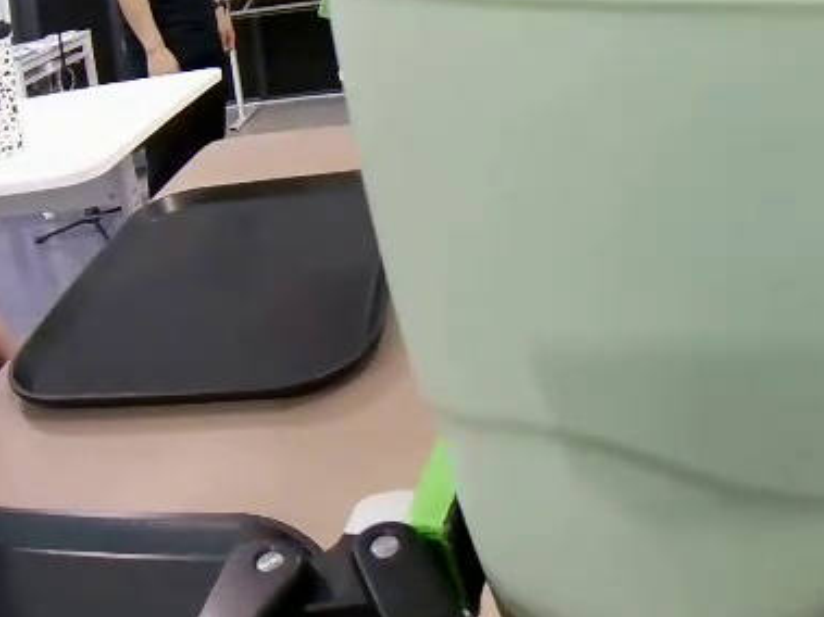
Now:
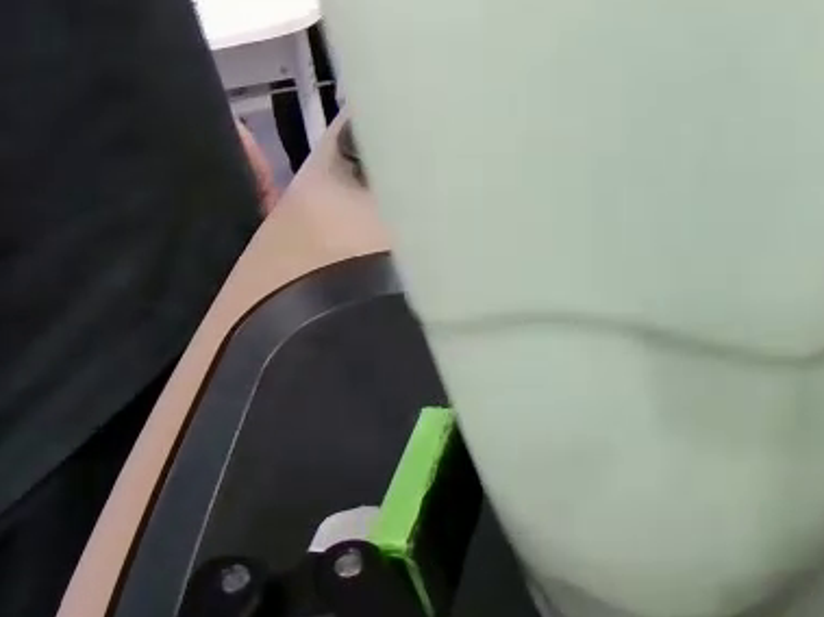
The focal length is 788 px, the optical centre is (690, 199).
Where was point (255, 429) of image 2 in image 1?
out of view
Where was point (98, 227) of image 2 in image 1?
out of view
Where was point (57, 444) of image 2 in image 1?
out of view
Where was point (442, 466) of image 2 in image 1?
on the gripper
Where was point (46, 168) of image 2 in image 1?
out of view
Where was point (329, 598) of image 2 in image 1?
on the gripper
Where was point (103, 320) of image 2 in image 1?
out of view
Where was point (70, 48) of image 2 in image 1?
out of view
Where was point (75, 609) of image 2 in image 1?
out of view
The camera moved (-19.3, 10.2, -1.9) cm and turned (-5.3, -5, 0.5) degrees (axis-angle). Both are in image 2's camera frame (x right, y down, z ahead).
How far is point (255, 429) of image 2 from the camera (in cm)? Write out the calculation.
Match in image 1: out of view, so can't triangulate
Depth ≈ 21.9 cm
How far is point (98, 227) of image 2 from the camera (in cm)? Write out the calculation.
Match in image 1: out of view, so can't triangulate
Depth ≈ 25.5 cm
